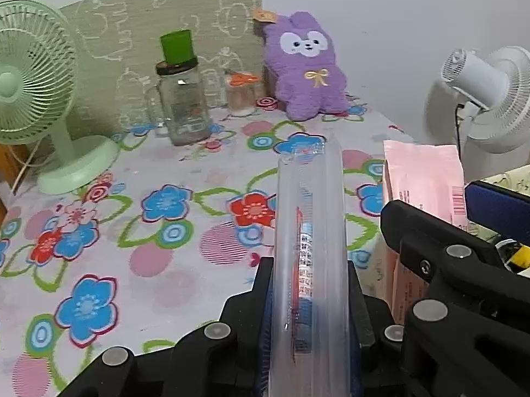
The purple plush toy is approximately 122 millimeters in width.
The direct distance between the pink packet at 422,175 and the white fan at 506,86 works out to 739 millimeters.
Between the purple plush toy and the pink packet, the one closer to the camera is the pink packet.
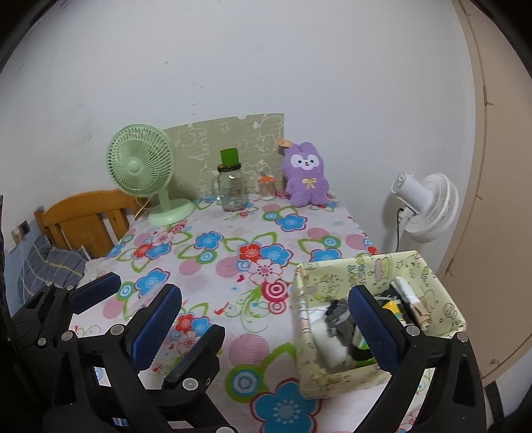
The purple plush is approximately 121 millimeters in width.
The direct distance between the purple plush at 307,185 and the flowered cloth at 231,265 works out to 339 millimeters.
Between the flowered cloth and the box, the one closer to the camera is the box.
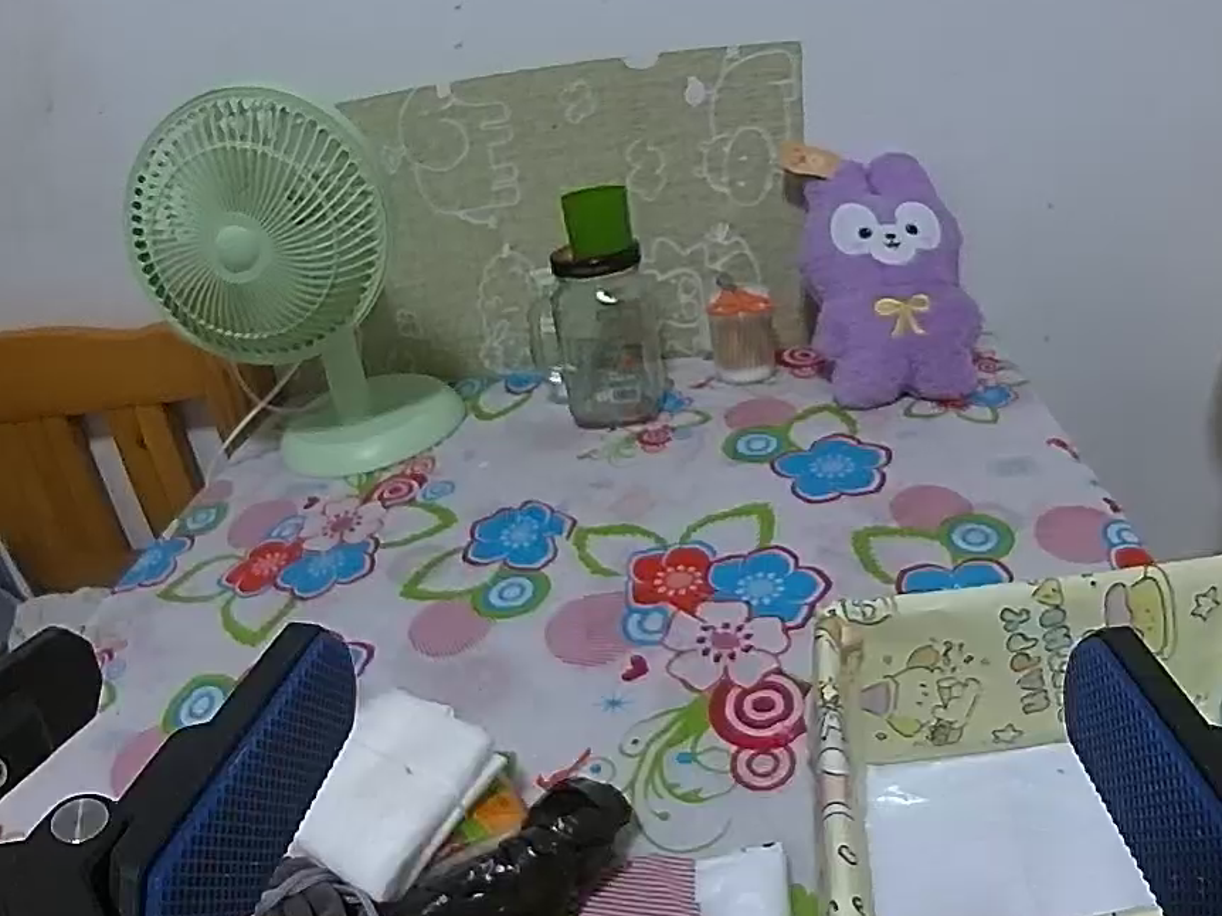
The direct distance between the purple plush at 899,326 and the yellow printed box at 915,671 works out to 392 millimeters.
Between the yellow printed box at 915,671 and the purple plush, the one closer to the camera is the yellow printed box.
